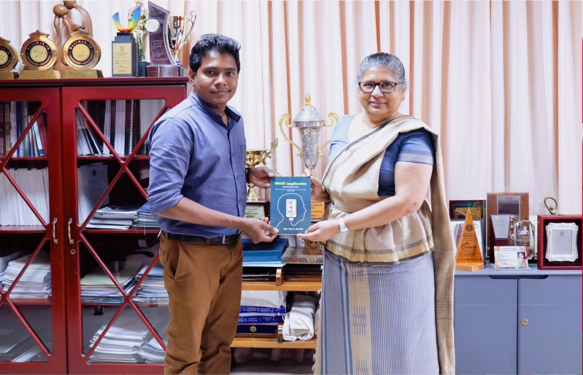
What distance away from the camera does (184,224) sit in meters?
1.61

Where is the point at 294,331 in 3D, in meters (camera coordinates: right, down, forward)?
(0.02, 0.73, 2.22)

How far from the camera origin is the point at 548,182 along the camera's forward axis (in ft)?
8.22

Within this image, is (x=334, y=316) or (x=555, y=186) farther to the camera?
(x=555, y=186)

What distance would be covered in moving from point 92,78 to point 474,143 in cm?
206

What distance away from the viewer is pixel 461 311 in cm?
222

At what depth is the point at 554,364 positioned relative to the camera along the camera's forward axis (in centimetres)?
219

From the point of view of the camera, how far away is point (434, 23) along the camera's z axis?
247 centimetres

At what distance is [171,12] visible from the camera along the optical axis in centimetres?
254

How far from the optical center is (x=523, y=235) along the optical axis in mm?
2320

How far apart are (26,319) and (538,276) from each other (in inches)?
106

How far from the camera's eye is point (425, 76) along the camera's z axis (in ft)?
8.29

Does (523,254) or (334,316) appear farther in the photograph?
(523,254)

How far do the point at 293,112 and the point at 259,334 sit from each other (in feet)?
4.06

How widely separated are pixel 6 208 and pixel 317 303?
1.75m

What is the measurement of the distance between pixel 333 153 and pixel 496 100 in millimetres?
1330

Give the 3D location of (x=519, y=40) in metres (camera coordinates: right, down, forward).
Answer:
(1.27, -0.82, 2.46)

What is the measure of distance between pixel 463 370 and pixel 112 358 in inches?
71.3

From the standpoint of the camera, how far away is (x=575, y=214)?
240cm

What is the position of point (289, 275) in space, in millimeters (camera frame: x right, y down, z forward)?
(-10, 459, 2287)
